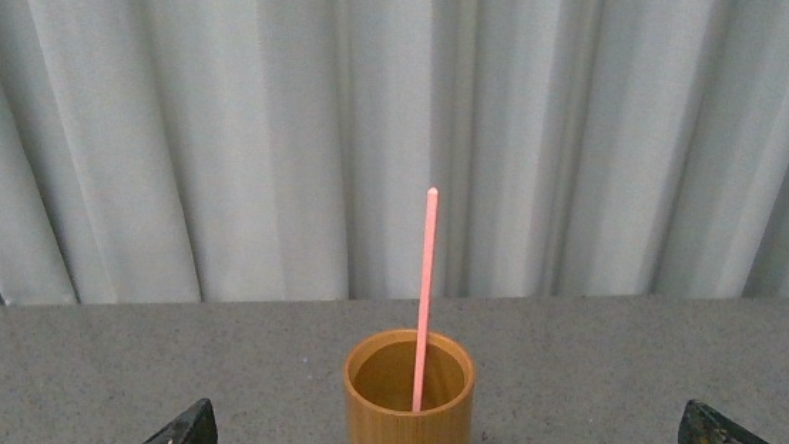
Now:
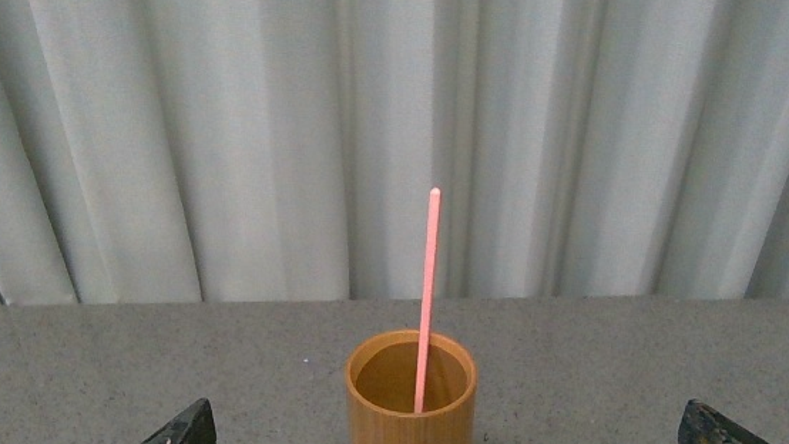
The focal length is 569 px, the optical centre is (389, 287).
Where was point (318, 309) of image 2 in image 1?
[317, 309]
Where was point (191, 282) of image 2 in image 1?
[190, 282]
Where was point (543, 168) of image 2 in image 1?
[541, 168]
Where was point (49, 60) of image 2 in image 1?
[48, 61]
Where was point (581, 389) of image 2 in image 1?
[579, 388]
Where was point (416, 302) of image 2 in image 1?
[414, 301]
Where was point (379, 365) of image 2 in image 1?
[377, 364]
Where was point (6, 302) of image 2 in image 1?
[5, 302]
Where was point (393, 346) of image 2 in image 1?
[392, 345]
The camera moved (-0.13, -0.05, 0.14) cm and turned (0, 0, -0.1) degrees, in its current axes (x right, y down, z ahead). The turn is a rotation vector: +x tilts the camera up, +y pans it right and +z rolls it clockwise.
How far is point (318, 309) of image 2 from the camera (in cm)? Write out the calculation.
Same point in image 1: (317, 309)
Lens distortion: small
Without the rotation = (317, 309) rotated by (0, 0, 0.1) degrees = (317, 309)
Parallax in x = 317 - 318 = -1 px, too small to triangulate
Depth by eye ≈ 62.9 cm
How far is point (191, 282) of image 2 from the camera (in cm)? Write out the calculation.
Same point in image 1: (190, 282)
Lens distortion: small
Without the rotation = (190, 282) rotated by (0, 0, 0.1) degrees = (190, 282)
Parallax in x = 190 - 191 = -1 px, too small to triangulate
Depth by eye ≈ 64.2 cm
